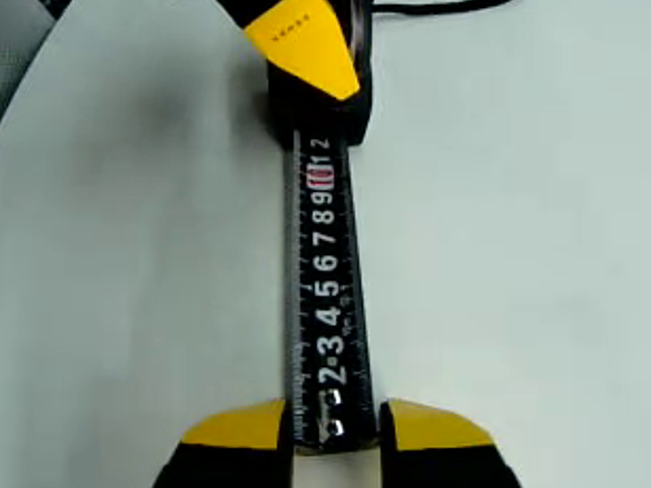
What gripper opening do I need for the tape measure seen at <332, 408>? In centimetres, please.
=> 2 cm
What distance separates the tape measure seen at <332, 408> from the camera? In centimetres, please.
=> 11 cm
